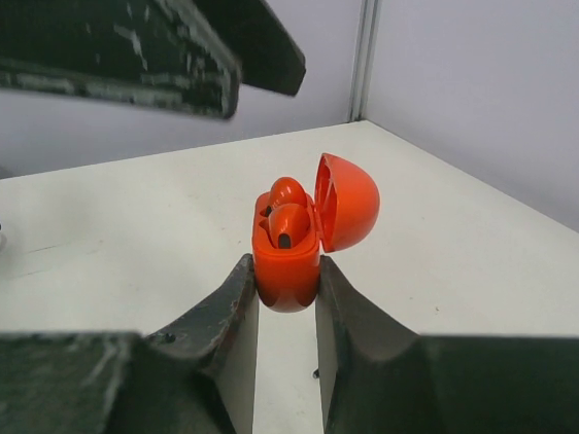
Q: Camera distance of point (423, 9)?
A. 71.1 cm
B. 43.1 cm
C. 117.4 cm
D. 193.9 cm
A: A
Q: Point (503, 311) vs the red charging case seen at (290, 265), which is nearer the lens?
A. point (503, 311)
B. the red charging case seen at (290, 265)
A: B
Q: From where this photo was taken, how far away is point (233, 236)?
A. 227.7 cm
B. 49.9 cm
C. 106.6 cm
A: B
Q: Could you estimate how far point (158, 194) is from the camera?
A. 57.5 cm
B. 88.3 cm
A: A
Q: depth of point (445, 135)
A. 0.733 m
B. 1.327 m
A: A
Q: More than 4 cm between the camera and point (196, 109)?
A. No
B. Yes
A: B
